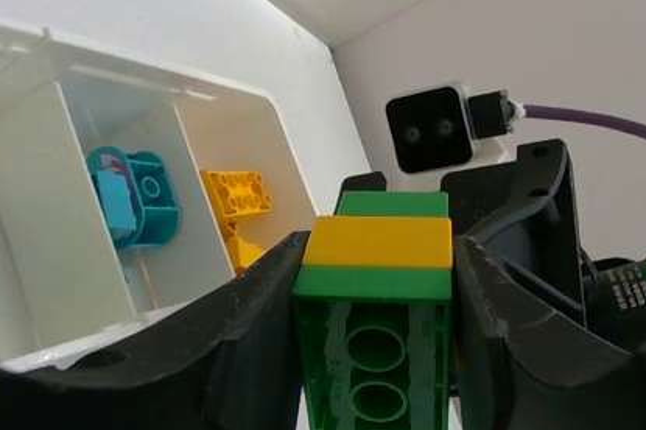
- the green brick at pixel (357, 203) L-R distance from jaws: left 0.9 cm
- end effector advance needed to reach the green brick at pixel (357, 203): 1.5 cm
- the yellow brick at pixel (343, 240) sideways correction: left 1.0 cm
